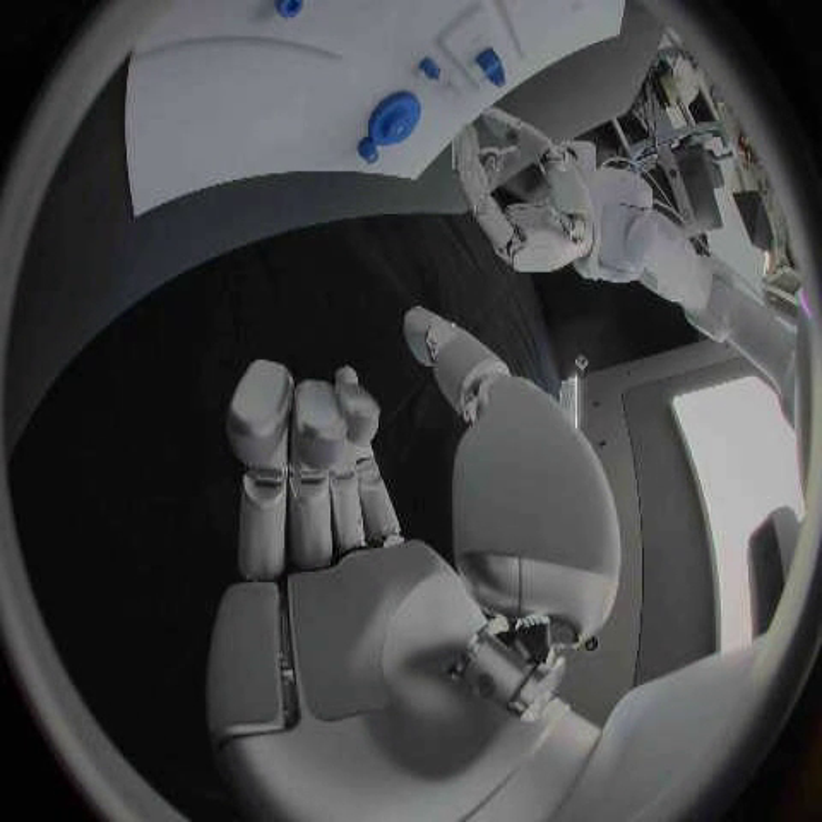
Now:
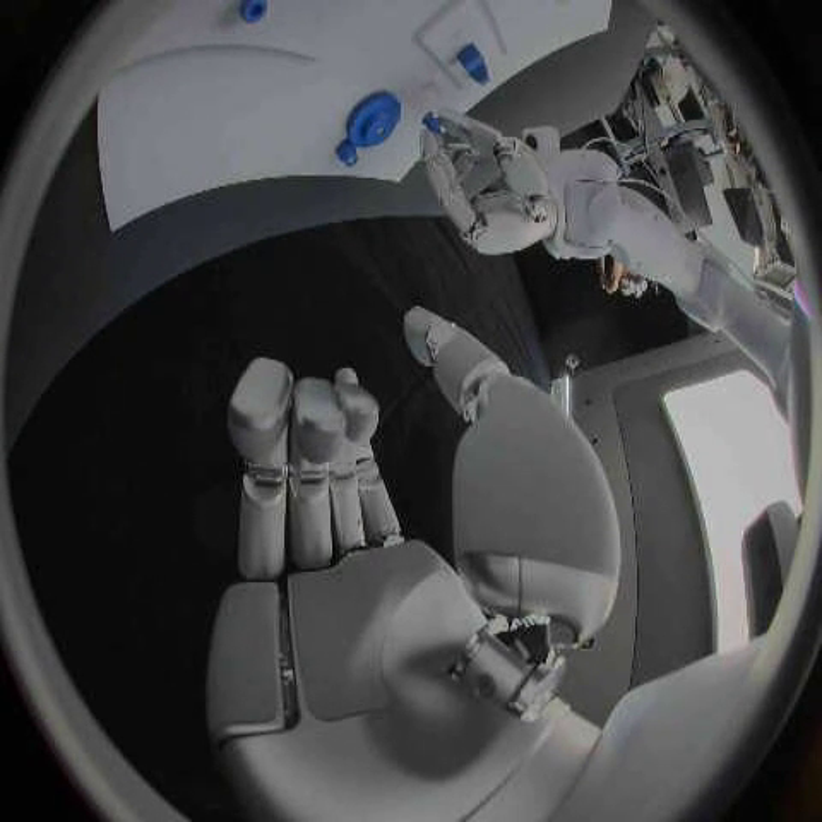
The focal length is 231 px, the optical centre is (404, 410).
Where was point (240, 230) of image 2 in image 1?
[259, 223]
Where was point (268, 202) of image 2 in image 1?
[287, 197]
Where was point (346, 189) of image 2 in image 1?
[364, 186]
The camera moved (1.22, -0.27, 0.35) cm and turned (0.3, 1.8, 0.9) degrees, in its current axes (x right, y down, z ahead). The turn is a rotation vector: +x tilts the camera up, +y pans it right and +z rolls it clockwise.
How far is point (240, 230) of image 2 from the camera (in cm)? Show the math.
Same point in image 1: (259, 223)
Lens distortion: too large to triangulate
Depth by eye ≈ 19.9 cm
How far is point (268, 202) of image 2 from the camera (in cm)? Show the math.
Same point in image 1: (287, 197)
Lens distortion: too large to triangulate
Depth by eye ≈ 19.5 cm
